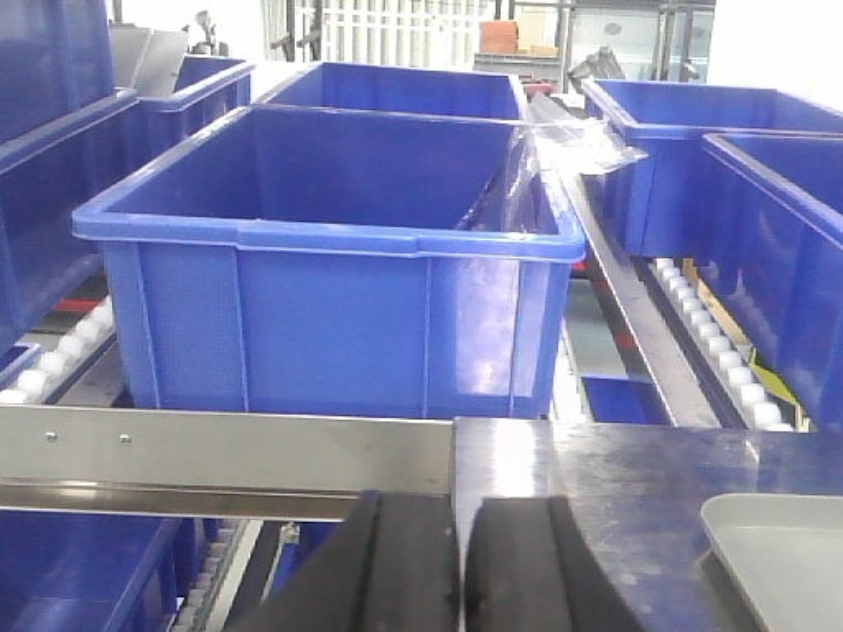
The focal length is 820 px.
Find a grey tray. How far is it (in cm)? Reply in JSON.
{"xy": [820, 566], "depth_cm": 41.1}
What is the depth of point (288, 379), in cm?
60.9
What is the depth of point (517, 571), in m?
0.10
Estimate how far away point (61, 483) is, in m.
0.65
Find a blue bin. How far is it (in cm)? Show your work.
Pixel: (293, 270)
Opposite edges: (104, 253), (568, 270)
Span in pixels = sqrt((568 - 104)^2 + (270 - 253)^2) = 464 px
Physical span ≈ 32.0 cm
Distance from the camera = focal length * physical span / span in pixels = 820 * 32.0 / 464 = 56.6 cm
